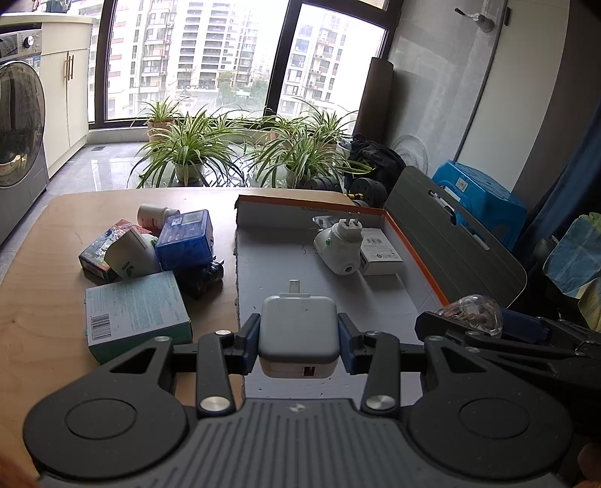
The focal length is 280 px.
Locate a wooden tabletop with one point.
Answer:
(34,262)

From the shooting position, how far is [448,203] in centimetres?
74.3

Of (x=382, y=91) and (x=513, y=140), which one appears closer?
(x=513, y=140)

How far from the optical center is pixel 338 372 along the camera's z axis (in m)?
0.250

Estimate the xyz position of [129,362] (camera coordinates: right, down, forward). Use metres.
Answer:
(-0.055, 0.034, 0.074)

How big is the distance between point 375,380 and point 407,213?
0.906 metres

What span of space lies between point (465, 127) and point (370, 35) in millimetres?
1058

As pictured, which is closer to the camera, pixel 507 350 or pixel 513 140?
pixel 507 350

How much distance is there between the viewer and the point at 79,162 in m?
1.208

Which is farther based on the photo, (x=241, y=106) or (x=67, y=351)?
(x=241, y=106)

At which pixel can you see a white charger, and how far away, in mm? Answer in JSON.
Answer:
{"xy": [298, 332], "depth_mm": 128}

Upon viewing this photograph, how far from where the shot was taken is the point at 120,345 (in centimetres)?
19.6

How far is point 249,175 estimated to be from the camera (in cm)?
119.3

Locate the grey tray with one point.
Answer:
(338, 297)

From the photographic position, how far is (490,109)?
907 millimetres

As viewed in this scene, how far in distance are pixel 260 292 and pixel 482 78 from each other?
4.561ft

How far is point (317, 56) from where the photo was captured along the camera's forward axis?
153.3cm

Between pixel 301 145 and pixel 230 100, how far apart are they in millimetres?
838

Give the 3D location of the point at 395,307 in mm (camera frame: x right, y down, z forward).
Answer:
(120, 63, 333)

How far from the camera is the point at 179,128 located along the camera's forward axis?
1.125 metres
